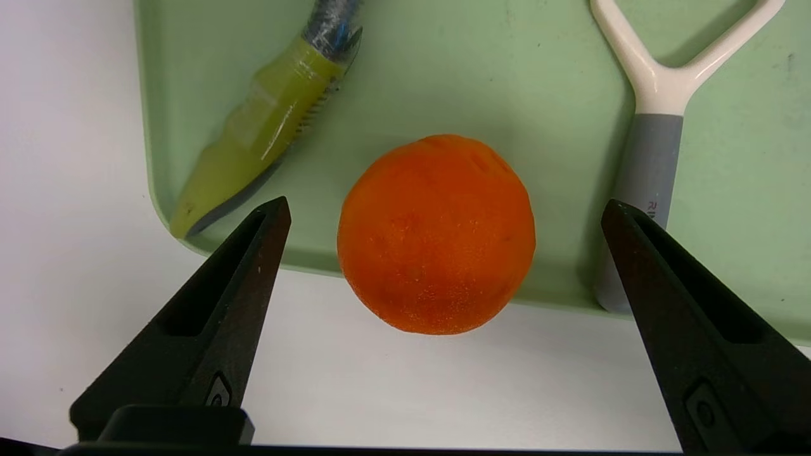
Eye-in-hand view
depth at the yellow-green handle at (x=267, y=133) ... 17.7cm
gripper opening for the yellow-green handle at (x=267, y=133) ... 2.9cm
